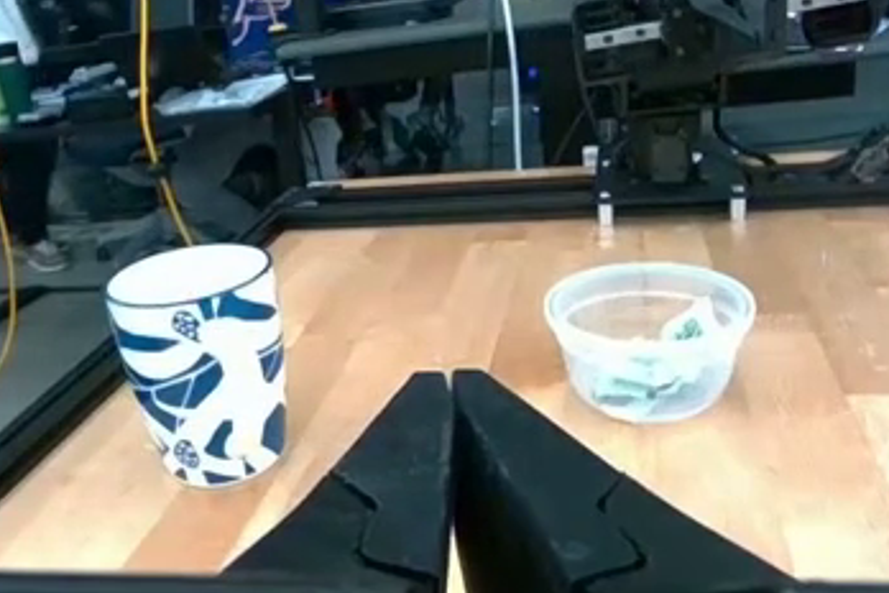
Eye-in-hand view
Q: The blue-and-white patterned cup at (195, 315) length?
A: 125 millimetres
Q: i wonder if the blue-and-white patterned cup at (195, 315) is wider than 38 millimetres
A: yes
Q: How far off is the blue-and-white patterned cup at (195, 315) from whoever took this picture?
A: 383 millimetres
